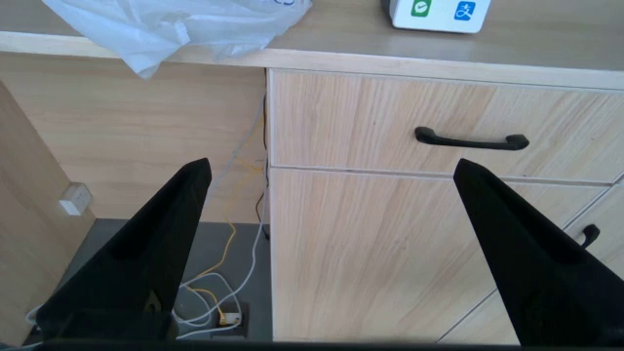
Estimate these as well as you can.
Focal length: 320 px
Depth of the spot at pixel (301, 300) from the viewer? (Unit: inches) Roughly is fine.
26
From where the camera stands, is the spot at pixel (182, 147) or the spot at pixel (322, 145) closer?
spot at pixel (322, 145)
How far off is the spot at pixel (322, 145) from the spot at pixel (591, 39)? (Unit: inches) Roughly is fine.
13
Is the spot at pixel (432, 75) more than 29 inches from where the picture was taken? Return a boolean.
False
